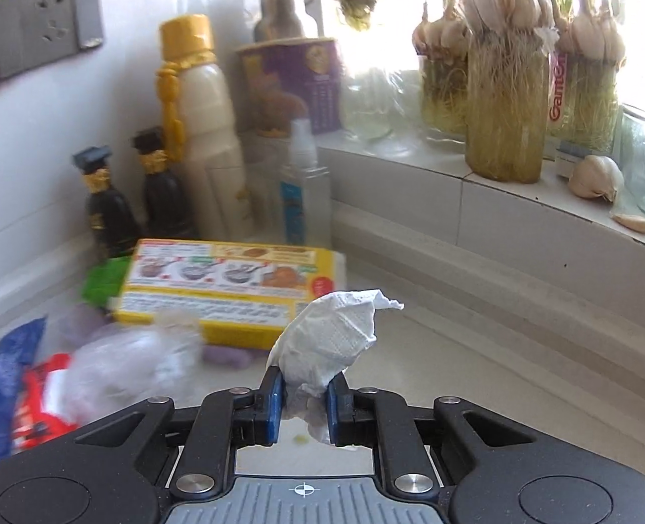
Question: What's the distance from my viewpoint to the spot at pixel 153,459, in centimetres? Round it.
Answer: 7

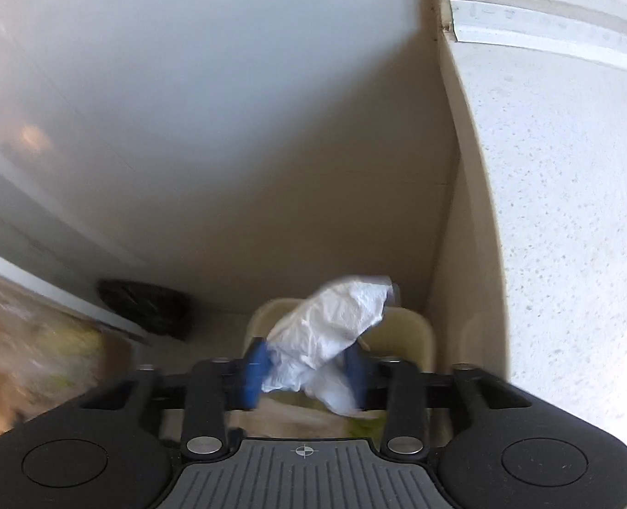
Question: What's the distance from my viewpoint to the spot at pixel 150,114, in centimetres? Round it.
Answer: 35

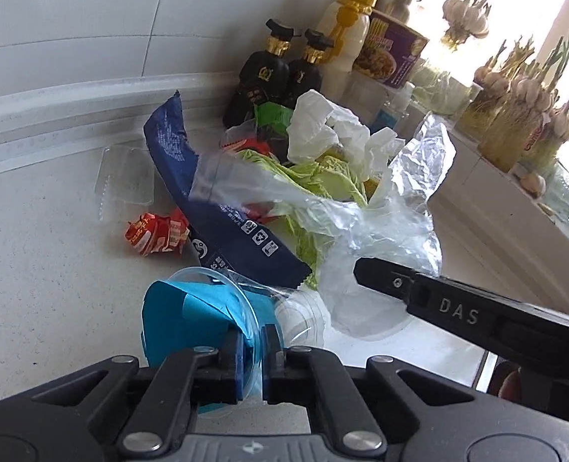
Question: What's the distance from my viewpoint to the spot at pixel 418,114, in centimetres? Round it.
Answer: 50

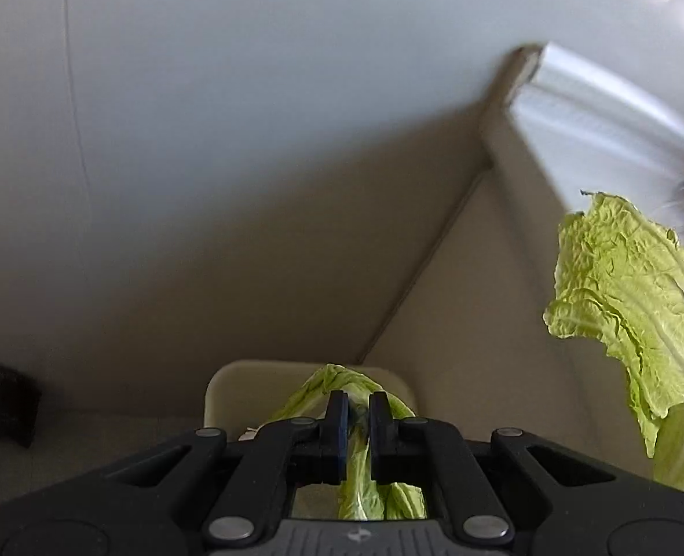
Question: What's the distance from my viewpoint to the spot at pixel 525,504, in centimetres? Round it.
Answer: 7

